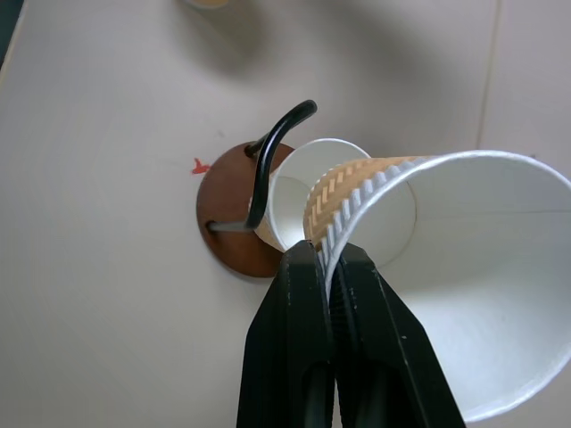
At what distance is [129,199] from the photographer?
245 millimetres

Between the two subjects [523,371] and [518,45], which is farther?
[518,45]

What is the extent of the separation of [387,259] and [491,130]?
12.60 inches

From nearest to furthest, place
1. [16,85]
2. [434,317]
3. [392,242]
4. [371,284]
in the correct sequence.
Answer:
[371,284] → [434,317] → [392,242] → [16,85]

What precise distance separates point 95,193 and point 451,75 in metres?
0.358

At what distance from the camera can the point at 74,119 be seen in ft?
0.772

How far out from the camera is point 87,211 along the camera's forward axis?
0.236 metres

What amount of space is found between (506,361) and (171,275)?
0.213 metres

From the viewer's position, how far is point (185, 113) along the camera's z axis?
10.30 inches

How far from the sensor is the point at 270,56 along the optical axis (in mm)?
290

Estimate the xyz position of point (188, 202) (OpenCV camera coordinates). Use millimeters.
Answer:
(-68, -9, 260)

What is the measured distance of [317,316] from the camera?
0.205 ft

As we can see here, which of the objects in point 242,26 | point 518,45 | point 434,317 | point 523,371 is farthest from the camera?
point 518,45

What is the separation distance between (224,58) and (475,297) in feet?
0.806

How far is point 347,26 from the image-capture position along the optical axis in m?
0.320

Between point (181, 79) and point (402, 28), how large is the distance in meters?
0.228

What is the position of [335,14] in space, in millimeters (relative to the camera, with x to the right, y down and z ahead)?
(50, -182, 316)

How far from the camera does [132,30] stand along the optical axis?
25.1 centimetres

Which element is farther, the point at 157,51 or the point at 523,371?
the point at 157,51

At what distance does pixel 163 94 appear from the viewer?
25.7cm

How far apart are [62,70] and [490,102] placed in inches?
16.16

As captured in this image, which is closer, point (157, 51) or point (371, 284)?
point (371, 284)

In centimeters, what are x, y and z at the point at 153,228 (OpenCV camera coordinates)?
(-9.1, 1.0, 25.0)
